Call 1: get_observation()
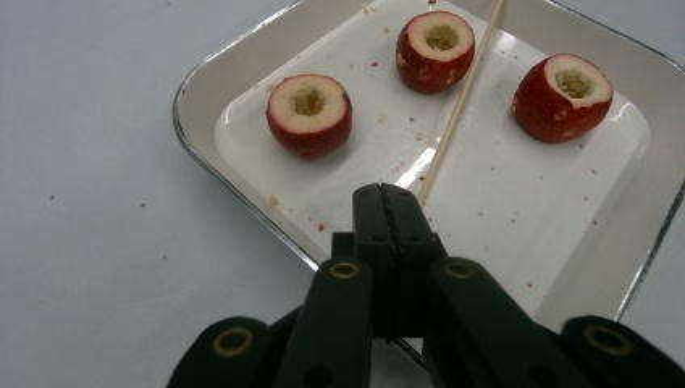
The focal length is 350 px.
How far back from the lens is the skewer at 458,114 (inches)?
Maybe 5.4 inches.
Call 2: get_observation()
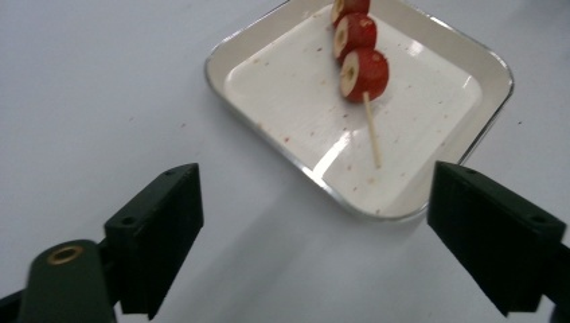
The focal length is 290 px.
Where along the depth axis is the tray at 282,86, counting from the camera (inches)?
The camera is 7.4 inches from the tray at 282,86.
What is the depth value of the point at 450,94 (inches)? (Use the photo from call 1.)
Close to 5.7 inches.
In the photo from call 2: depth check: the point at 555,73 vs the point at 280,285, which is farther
The more distant is the point at 555,73.
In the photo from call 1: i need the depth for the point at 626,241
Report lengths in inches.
It's 4.3 inches away.
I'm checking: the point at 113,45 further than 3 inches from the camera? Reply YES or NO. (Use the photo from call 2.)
YES
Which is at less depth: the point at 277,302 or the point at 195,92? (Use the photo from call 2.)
The point at 277,302, it seems.
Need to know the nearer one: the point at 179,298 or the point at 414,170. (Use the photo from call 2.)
It's the point at 179,298.
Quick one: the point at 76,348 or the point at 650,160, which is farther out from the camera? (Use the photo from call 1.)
The point at 650,160, it's more distant.
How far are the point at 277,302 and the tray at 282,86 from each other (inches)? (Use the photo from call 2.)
My estimate is 4.9 inches.
